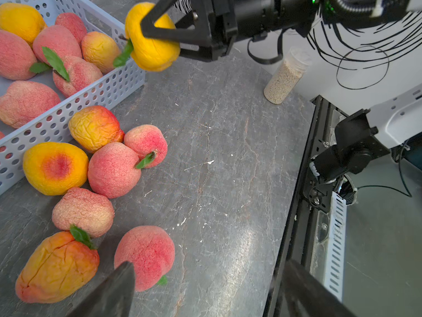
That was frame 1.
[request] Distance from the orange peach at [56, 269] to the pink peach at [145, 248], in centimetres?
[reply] ~9.0 centimeters
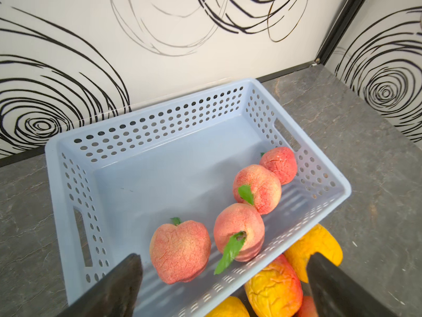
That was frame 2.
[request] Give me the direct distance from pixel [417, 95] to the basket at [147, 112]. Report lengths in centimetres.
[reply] ~64.9 centimeters
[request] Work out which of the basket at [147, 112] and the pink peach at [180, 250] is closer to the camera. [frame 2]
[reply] the pink peach
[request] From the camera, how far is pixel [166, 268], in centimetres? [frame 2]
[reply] ~20.3 centimeters
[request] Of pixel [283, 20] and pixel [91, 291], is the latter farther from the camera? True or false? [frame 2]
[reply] false
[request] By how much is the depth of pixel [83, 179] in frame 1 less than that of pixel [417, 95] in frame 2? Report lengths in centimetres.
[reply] 16.3 centimeters
